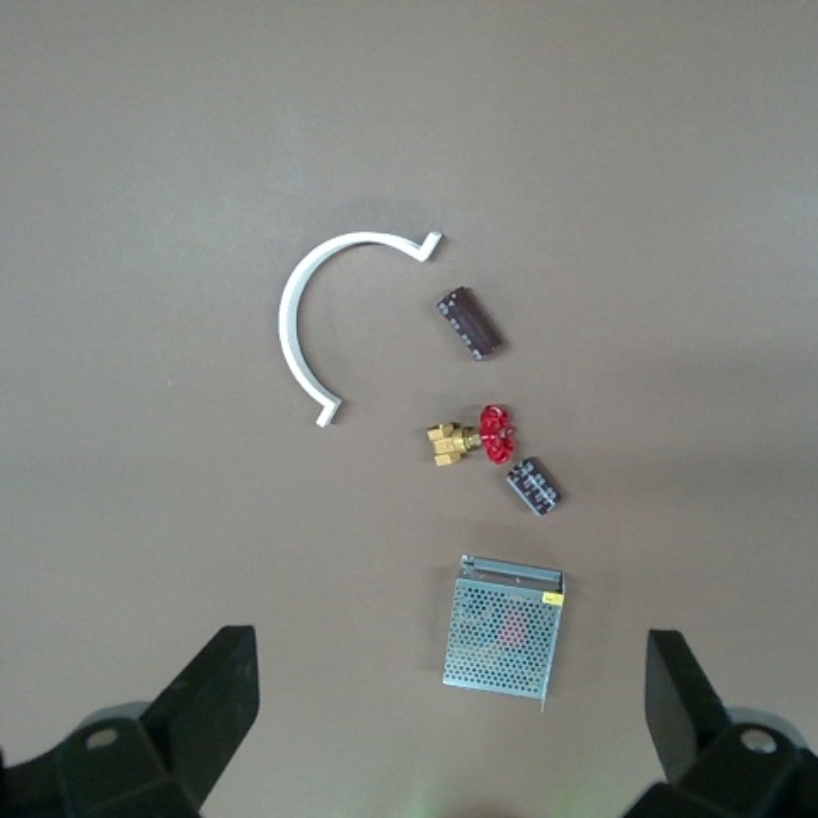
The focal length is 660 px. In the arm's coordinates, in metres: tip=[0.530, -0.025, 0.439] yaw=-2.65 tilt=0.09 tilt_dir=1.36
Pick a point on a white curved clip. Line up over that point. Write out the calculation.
White curved clip: pixel (421, 251)
Going straight down, the gripper lands at: (509, 408)
Offset right in the picture ≈ -0.070 m
Offset up in the picture ≈ 0.140 m
Picture right, in the arm's axes = (cos(yaw), sin(yaw)) = (cos(-2.65), sin(-2.65)) = (-0.882, -0.472)
Picture up, in the arm's axes = (-sin(yaw), cos(yaw)) = (0.472, -0.882)
Move = offset right · picture right + offset up · picture up = -0.070 · (-0.882, -0.472) + 0.140 · (0.472, -0.882) = (0.128, -0.090) m
Target = tip + move = (0.530, -0.025) + (0.128, -0.090) = (0.658, -0.115) m
Length of the move = √(0.128² + (-0.090)²) = 0.156 m
Lined up to begin with (within 0.02 m)? 0.156 ≥ 0.02, so no
